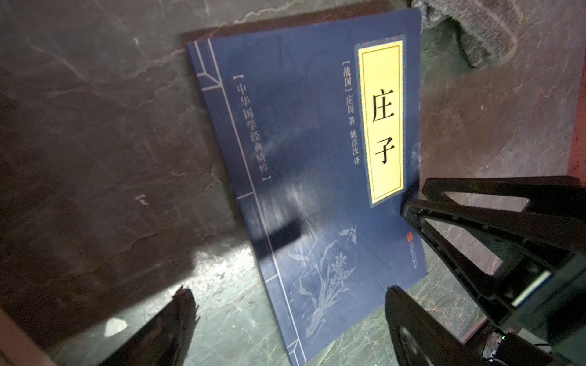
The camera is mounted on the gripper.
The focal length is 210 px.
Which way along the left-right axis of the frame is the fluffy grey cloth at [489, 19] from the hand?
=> right
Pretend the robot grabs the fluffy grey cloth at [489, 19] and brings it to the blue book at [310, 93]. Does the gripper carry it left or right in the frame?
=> left
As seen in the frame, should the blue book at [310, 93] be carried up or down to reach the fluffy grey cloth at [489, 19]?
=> up
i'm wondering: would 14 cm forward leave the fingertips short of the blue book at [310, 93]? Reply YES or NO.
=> NO
